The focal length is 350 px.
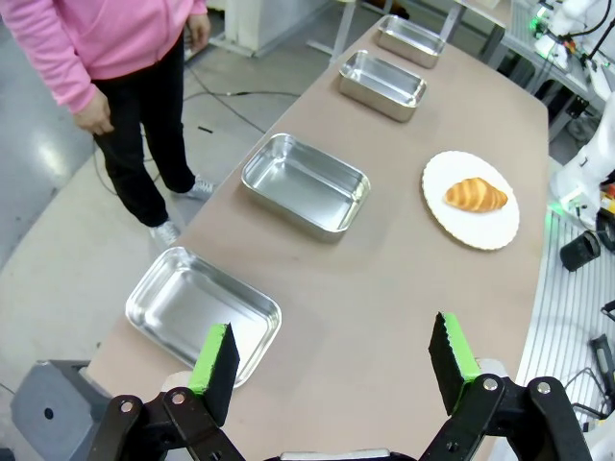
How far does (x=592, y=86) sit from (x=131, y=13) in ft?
7.038

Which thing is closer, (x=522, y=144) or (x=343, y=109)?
(x=343, y=109)

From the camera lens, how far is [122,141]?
35.45 inches

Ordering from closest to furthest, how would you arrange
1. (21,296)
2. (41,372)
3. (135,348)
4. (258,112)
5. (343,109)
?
(135,348) → (343,109) → (41,372) → (21,296) → (258,112)

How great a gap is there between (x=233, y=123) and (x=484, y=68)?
4.362 ft

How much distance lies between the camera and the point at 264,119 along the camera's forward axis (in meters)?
1.853

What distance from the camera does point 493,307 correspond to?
0.541 m

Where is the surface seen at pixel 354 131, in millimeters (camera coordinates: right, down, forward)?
(93, -209, 671)

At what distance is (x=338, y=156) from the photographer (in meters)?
0.635

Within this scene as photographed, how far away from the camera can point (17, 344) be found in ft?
3.786

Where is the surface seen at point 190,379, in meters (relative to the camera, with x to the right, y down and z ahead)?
(-0.039, 0.048, 0.105)

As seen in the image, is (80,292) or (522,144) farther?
(80,292)

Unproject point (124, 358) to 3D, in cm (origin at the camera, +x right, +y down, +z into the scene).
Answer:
(-25.7, 17.3, 42.2)

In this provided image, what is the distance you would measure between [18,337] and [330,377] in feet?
5.152

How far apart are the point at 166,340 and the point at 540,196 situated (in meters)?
0.814

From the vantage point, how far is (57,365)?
30.87 inches

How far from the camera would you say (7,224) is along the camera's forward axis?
4.481ft

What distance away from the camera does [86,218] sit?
1478 mm

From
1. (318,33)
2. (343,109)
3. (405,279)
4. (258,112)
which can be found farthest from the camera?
(318,33)

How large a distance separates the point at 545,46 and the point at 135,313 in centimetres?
203.7

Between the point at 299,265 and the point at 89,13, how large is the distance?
0.630 m

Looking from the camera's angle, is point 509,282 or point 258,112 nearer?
point 509,282

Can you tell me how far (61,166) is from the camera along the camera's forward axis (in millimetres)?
1561
